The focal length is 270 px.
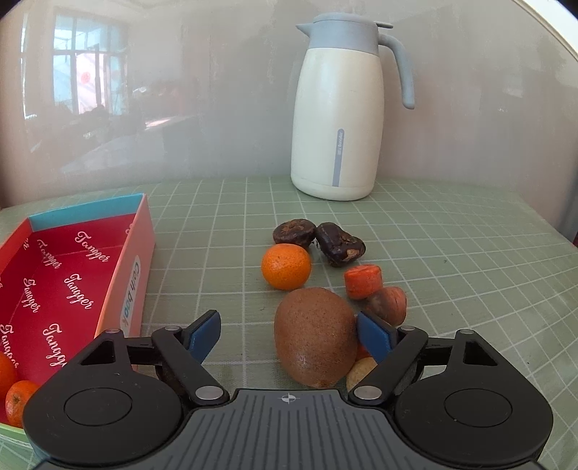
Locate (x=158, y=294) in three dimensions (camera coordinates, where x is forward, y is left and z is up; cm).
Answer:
(20.5, 11.0, -3.8)

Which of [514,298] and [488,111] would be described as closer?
[514,298]

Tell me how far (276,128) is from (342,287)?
0.31 metres

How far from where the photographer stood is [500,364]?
0.06 meters

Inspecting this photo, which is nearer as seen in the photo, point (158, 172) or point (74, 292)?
point (74, 292)

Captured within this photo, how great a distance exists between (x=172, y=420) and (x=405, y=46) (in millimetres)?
543

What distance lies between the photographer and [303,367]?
131 mm

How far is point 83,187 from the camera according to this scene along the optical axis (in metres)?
0.42

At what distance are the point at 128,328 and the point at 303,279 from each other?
0.437ft

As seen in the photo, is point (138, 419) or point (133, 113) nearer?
point (138, 419)

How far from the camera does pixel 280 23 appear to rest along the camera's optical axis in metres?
0.32

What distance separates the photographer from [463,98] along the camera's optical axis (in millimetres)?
394

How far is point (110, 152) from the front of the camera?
0.40 meters

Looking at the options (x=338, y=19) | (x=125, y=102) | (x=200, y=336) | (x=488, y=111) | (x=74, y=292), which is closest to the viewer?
(x=200, y=336)

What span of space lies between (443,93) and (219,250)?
19.12 inches

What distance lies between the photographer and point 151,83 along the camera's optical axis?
346mm

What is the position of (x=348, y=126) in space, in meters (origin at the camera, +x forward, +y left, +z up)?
(0.306, -0.073, 0.152)

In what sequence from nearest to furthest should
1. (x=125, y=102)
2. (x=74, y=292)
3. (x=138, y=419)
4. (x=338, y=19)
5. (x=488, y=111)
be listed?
(x=138, y=419), (x=74, y=292), (x=338, y=19), (x=125, y=102), (x=488, y=111)

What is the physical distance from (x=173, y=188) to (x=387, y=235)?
0.31m

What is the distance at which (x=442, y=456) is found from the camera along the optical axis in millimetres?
35

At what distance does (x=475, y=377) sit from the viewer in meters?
0.06

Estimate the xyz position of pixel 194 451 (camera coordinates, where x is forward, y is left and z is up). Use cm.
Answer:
(4.0, 1.8, -4.0)

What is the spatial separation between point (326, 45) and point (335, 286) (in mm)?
288
